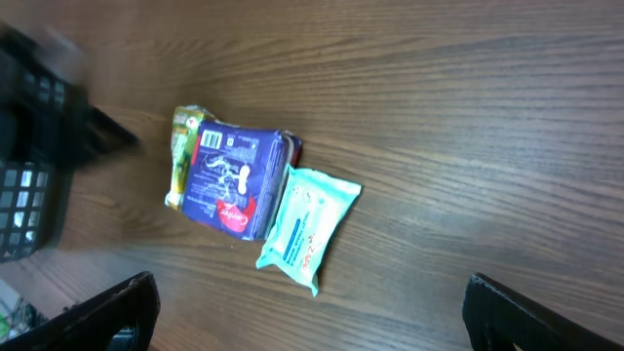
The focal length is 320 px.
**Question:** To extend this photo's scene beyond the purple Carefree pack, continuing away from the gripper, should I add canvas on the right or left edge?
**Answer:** Left

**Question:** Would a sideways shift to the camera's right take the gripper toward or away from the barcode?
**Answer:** Away from

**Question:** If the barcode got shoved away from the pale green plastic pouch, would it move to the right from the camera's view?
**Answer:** No

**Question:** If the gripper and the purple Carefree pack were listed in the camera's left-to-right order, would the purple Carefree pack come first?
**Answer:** Yes

